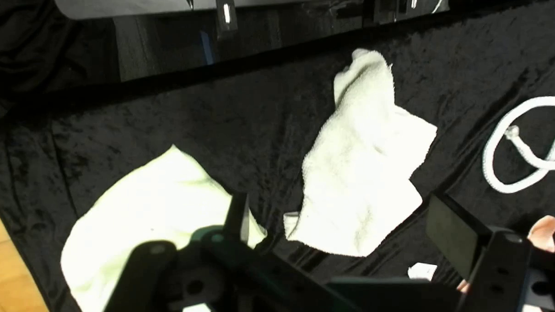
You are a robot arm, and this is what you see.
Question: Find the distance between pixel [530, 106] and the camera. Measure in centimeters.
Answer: Approximately 51 cm.

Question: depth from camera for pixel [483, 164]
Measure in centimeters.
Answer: Around 54 cm.

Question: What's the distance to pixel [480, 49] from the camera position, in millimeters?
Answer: 473 mm.

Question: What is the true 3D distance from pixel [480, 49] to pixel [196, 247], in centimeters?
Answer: Looks like 51 cm.

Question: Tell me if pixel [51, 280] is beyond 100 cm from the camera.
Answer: no

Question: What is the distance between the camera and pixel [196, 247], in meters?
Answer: 0.11 m, roughly.

